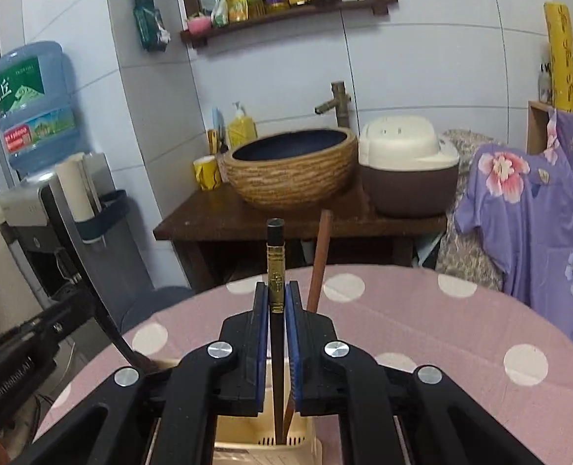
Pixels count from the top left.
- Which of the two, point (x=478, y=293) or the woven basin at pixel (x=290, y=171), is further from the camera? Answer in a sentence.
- Of point (x=478, y=293) and the woven basin at pixel (x=290, y=171), the one farther from the camera is the woven basin at pixel (x=290, y=171).
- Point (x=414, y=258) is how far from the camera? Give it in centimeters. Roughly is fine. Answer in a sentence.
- The camera sees point (x=414, y=258) at a depth of 74 cm.
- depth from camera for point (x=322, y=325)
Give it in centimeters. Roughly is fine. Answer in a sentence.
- Relative to the camera, point (x=322, y=325) sits at a depth of 9 cm.
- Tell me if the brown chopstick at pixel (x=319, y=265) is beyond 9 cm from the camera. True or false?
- True
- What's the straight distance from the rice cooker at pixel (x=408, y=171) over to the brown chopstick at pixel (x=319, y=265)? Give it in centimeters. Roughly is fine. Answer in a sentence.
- Measured in 3D, the distance from the rice cooker at pixel (x=408, y=171) to the brown chopstick at pixel (x=319, y=265) is 45 cm.
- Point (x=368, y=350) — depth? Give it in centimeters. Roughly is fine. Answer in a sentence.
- In camera coordinates, point (x=368, y=350) has a depth of 37 cm.
